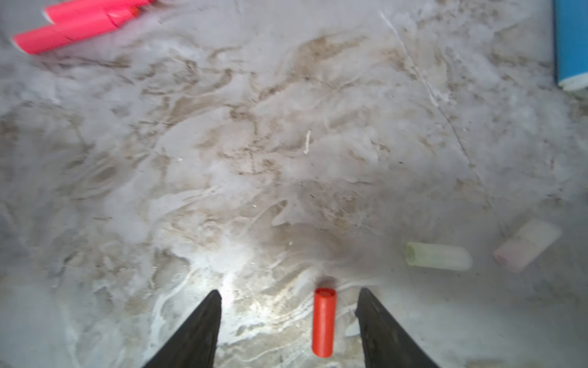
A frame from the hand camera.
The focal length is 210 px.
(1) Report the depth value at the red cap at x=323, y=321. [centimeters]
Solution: The camera is 14.3 centimeters from the red cap at x=323, y=321.
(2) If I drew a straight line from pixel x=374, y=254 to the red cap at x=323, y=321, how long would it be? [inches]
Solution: roughly 2.3 inches
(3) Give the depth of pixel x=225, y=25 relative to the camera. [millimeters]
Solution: 184 millimeters or so.
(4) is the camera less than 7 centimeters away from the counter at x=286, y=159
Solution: no
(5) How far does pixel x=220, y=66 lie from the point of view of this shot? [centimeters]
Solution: About 18.1 centimeters.
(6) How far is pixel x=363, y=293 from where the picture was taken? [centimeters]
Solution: Somewhere near 9.0 centimeters.
